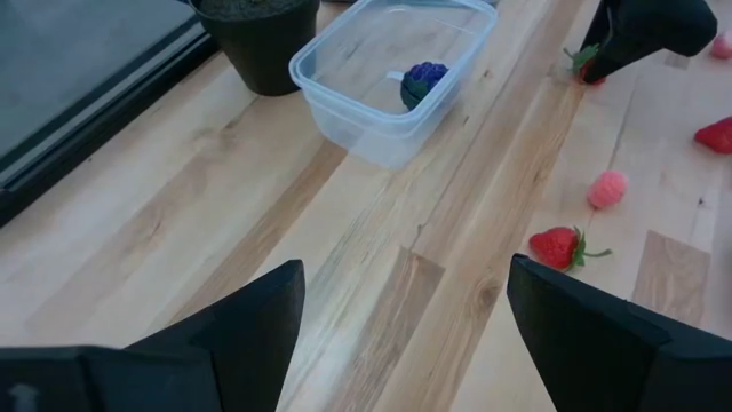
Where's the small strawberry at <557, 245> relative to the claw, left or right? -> From what I can see, right.
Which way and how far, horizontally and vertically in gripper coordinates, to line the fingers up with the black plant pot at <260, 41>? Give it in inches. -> You'd move 4 in to the left and 3 in up.
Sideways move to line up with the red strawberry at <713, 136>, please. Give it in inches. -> That's 12 in to the right.
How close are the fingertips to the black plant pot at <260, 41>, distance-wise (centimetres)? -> That's about 30 cm.
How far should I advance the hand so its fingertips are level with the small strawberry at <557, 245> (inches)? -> Something like 6 in.
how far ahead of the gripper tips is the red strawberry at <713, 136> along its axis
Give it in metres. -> About 0.25 m along the axis.
